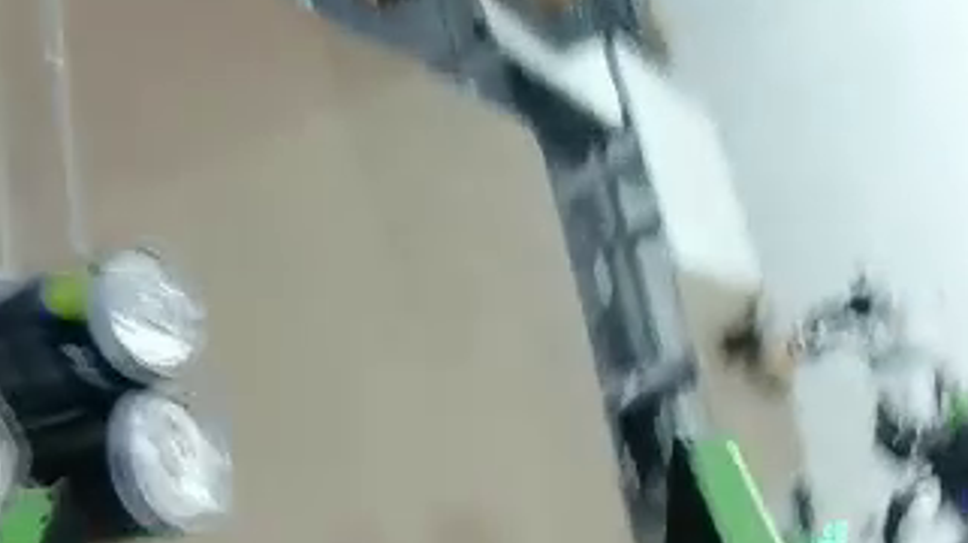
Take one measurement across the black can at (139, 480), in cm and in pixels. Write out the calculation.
Physical span ≈ 4.7 cm
Endpoints: (108, 418), (166, 534)
Span in the image = √((166 - 108)² + (534 - 418)²) = 130 px
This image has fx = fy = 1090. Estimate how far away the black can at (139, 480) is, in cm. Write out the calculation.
Depth = focal length × physical span / span in the image = 1090 × 4.7 / 130 = 39.4 cm
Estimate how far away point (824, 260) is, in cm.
421.9
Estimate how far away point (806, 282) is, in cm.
424.5
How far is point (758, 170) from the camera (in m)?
4.426
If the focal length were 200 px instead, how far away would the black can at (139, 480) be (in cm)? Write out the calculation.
Depth = focal length × physical span / span in the image = 200 × 4.7 / 130 = 7.2 cm
